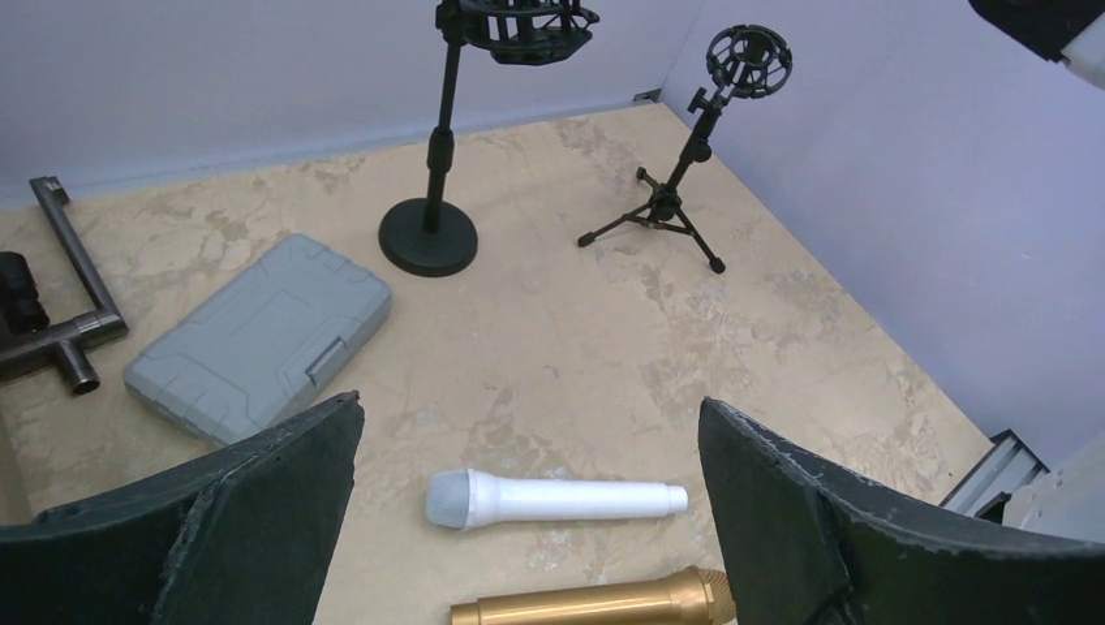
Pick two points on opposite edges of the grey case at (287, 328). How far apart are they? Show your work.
Physical size ≈ 19.7 cm
Edges: (172, 420), (363, 268)
Size in the image = √((363 - 172)² + (420 - 268)²) = 244 px
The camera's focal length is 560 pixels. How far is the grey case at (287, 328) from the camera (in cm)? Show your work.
Depth = focal length · physical size / size in the image = 560 · 19.7 / 244 = 45.2 cm
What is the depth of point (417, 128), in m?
0.745
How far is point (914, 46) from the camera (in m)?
0.662
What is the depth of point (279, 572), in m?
0.101
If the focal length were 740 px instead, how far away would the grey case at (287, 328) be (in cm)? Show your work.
Depth = focal length · physical size / size in the image = 740 · 19.7 / 244 = 59.7 cm
